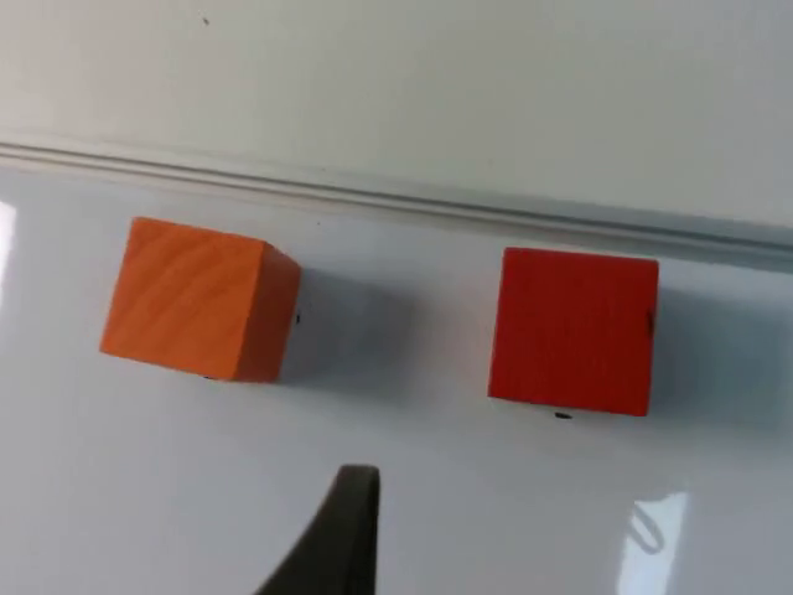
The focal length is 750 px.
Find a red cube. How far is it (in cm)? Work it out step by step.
Position in the image: (576, 312)
Edge pixels: (497, 322), (652, 338)
Apparent span = √((652 - 497)² + (338 - 322)²) = 156 px
Real span ≈ 4.6 cm
Distance = focal length × real span / apparent span = 750 × 4.6 / 156 = 22.1 cm
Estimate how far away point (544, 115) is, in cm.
29.8
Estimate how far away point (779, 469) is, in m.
0.265
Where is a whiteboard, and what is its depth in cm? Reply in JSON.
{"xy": [637, 112], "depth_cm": 29.3}
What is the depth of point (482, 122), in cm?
30.2
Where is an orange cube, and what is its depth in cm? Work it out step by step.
Position in the image: (205, 298)
Edge pixels: (116, 281), (290, 321)
Apparent span = √((290 - 116)² + (321 - 281)²) = 179 px
Real span ≈ 6.5 cm
Distance = focal length × real span / apparent span = 750 × 6.5 / 179 = 27.2 cm
